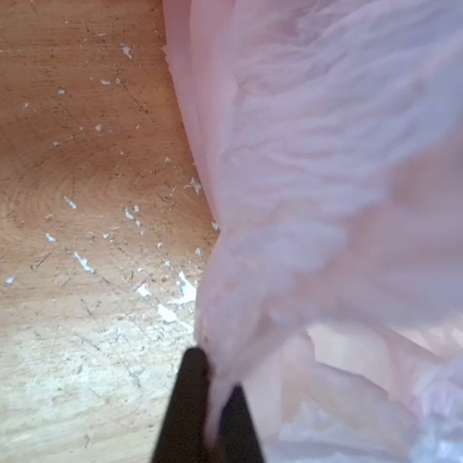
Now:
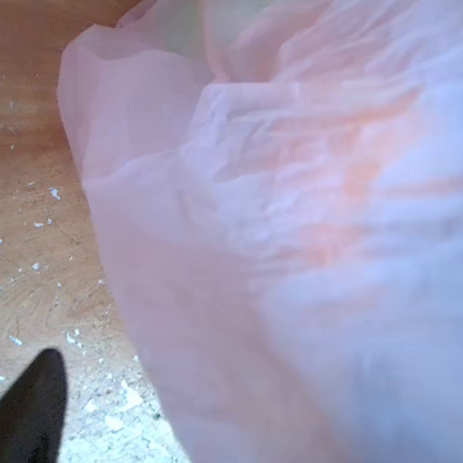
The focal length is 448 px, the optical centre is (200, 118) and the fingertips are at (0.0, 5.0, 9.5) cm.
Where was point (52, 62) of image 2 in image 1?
out of view
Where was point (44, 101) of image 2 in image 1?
out of view
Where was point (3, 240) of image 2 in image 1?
[66, 91]
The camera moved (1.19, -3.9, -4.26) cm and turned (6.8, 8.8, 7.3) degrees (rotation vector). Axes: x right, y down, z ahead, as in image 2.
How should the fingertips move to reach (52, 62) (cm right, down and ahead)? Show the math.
Same point in image 1: out of view, so can't triangulate
Depth ≈ 27.2 cm
Right of the camera ≈ -9.0 cm
Down from the camera ≈ -3.2 cm
Offset = (right, down, depth) − fingertips = (-9.0, -3.2, 27.2) − (0.0, 5.0, 9.5) = (-9.0, -8.2, 17.7) cm
If I closed now, would that point be between the fingertips? no
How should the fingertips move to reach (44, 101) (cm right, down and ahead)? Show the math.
Same point in image 1: out of view, so can't triangulate
Depth ≈ 26.5 cm
Right of the camera = (x − centre x) × depth ÷ focal length = (44 − 200) × 26.5 ÷ 448 = -9.2 cm
Down from the camera = (y − centre y) × depth ÷ focal length = (101 − 118) × 26.5 ÷ 448 = -1.0 cm
Offset = (right, down, depth) − fingertips = (-9.2, -1.0, 26.5) − (0.0, 5.0, 9.5) = (-9.2, -6.0, 17.0) cm
If I closed now, would that point be between the fingertips? no
